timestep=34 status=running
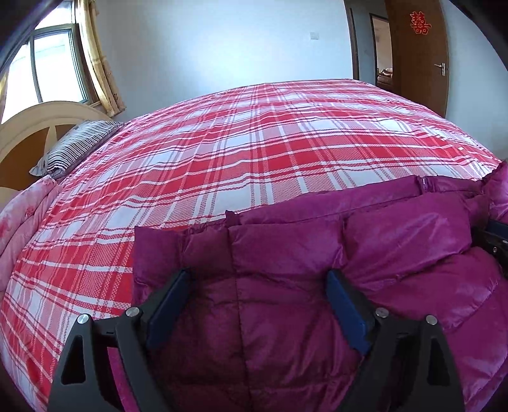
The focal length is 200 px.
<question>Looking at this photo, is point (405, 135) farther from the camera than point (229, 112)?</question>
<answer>No</answer>
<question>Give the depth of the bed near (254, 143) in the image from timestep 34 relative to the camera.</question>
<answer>30.9 cm</answer>
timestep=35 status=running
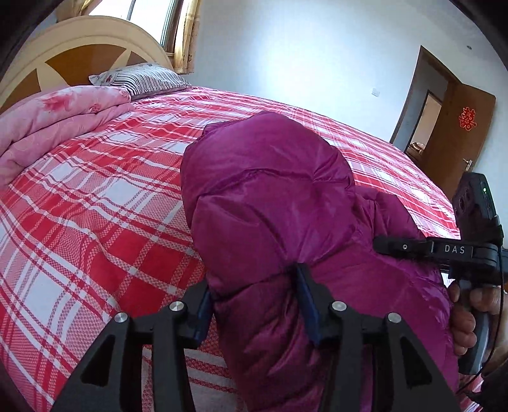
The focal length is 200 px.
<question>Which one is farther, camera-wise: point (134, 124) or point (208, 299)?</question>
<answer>Point (134, 124)</answer>
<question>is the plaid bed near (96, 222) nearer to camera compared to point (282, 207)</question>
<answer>No</answer>
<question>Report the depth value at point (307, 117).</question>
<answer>88.1 cm</answer>
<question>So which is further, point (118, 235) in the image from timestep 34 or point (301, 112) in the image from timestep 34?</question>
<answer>Point (301, 112) in the image from timestep 34</answer>
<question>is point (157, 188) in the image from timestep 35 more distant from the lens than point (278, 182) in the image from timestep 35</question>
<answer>Yes</answer>
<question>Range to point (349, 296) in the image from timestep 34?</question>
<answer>8.1 cm</answer>
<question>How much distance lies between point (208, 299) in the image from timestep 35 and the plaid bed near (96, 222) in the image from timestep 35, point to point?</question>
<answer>15.7 cm</answer>
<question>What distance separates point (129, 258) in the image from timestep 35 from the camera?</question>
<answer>13.7 cm</answer>
